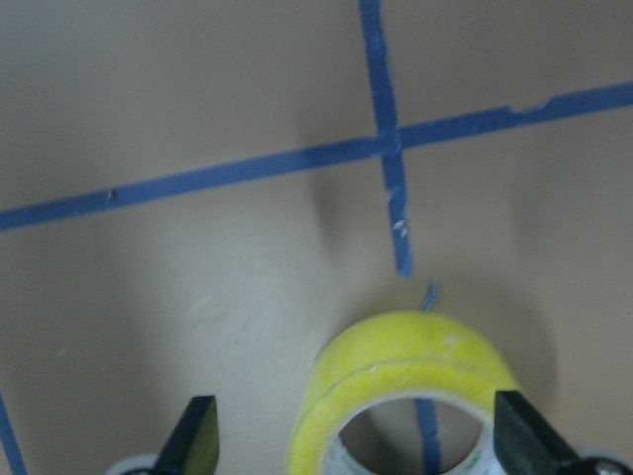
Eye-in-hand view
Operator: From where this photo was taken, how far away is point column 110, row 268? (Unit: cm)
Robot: 22.9 centimetres.
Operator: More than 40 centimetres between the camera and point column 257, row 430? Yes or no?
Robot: No.
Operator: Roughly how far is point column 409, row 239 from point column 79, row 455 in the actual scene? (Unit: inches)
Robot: 8.6 inches.
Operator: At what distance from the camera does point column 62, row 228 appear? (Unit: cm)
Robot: 22.7 centimetres.
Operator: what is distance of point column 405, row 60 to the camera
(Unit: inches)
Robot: 7.8 inches.
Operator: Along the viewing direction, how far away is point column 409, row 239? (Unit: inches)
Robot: 8.4 inches.
